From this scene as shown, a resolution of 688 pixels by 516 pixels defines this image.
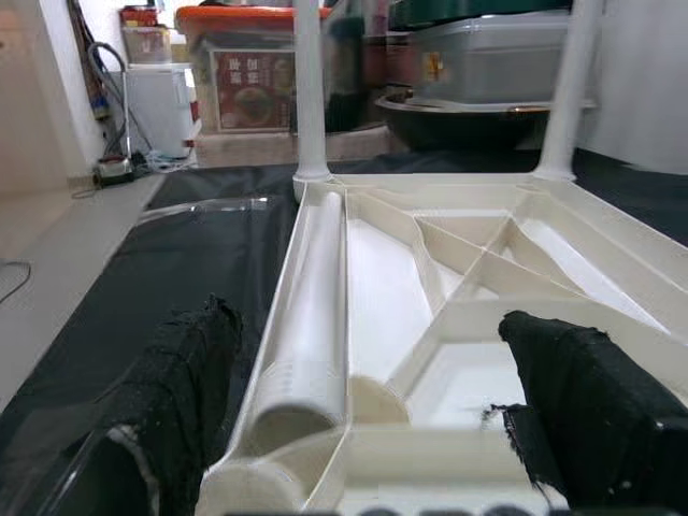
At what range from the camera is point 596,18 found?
1.626 ft

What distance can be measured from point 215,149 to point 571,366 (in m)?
1.11

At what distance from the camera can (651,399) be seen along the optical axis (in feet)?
0.21

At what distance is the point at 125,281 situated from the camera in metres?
0.41

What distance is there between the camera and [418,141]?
0.91 m

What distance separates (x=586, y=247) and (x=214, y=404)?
42.3 cm

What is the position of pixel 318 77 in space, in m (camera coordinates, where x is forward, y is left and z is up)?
(0.519, 0.035, 0.215)

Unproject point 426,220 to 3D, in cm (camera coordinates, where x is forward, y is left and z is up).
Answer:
(44.2, -7.9, 3.8)

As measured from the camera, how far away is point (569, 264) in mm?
399

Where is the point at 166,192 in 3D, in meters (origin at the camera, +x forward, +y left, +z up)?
(0.655, 0.272, 0.098)

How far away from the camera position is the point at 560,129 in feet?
1.80

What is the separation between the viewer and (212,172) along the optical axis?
0.77 metres

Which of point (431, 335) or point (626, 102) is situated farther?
point (626, 102)

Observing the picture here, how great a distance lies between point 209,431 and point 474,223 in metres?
0.40

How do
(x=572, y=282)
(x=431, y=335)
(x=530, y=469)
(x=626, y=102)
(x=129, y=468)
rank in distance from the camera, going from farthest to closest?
(x=626, y=102)
(x=572, y=282)
(x=431, y=335)
(x=530, y=469)
(x=129, y=468)

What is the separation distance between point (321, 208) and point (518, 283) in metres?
0.25

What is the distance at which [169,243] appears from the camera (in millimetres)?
484

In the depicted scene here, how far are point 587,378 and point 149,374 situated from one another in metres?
0.07

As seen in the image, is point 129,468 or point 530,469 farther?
point 530,469

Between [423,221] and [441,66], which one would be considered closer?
[423,221]

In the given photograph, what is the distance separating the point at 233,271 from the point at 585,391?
377 millimetres

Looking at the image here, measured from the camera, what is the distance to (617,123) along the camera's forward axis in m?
0.80

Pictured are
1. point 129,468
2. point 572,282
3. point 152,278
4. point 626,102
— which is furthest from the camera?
point 626,102
